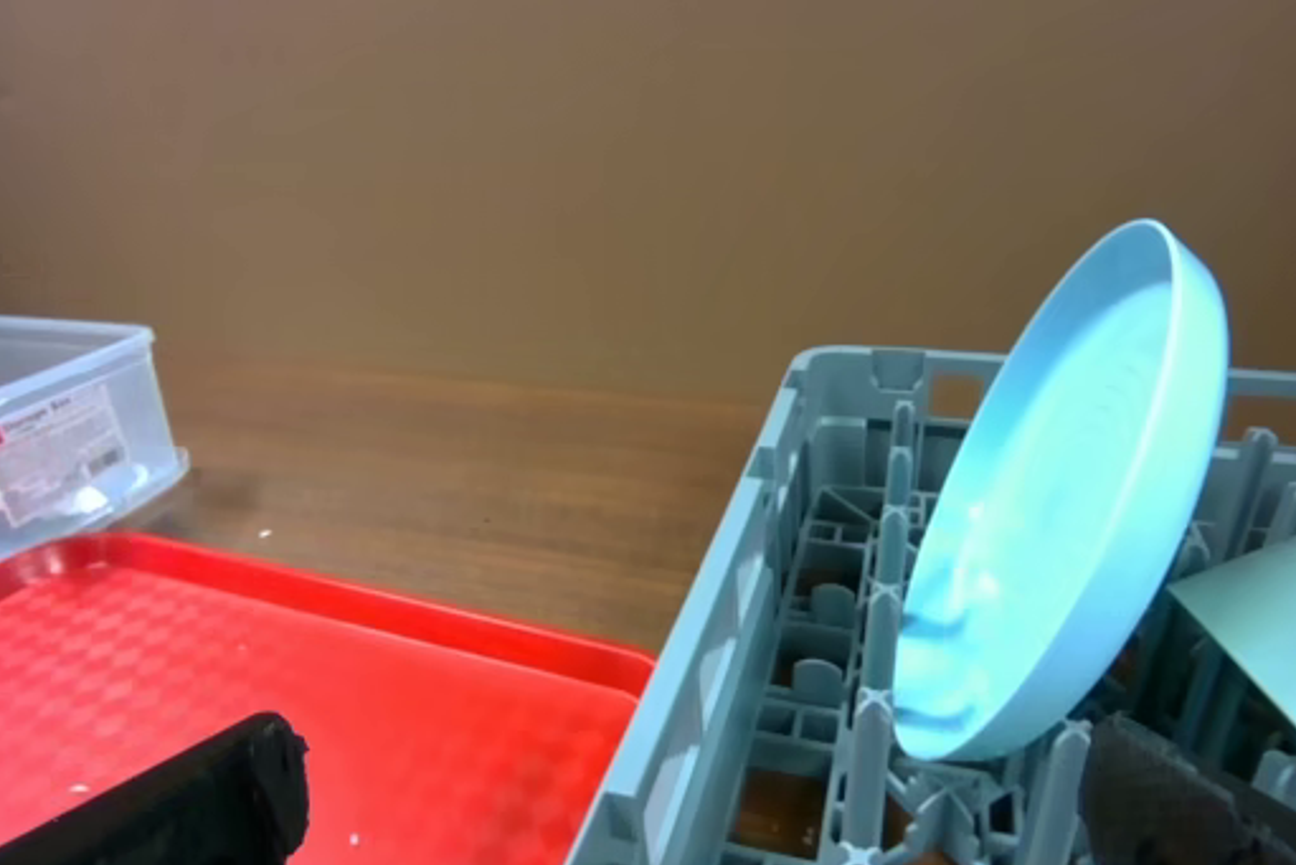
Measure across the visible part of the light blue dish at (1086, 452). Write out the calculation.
Physical size ≈ 14.8 cm
Edges: (948, 757), (1185, 249)
Size in the image = √((1185 - 948)² + (757 - 249)²) = 561 px
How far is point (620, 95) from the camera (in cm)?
57.7
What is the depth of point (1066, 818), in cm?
22.4
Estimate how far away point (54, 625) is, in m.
0.420
